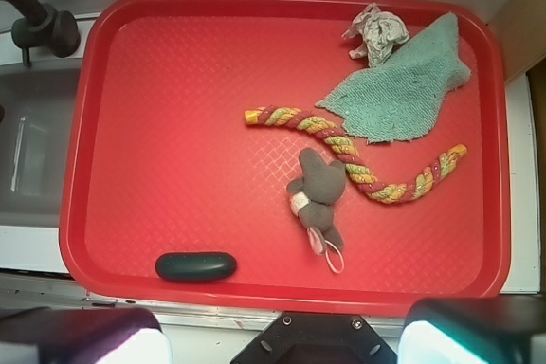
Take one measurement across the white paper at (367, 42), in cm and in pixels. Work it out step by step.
True size ≈ 5.4 cm
Edge pixels: (352, 58), (395, 15)
Size in the image = √((395 - 352)² + (58 - 15)²) = 61 px
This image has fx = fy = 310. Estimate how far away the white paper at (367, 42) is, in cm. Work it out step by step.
Depth = focal length × true size / size in the image = 310 × 5.4 / 61 = 27.4 cm
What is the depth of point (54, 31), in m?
0.341
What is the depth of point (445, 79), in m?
0.286
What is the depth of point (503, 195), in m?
0.287
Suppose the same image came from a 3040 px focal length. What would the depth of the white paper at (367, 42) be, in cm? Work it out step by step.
Depth = focal length × true size / size in the image = 3040 × 5.4 / 61 = 269.1 cm
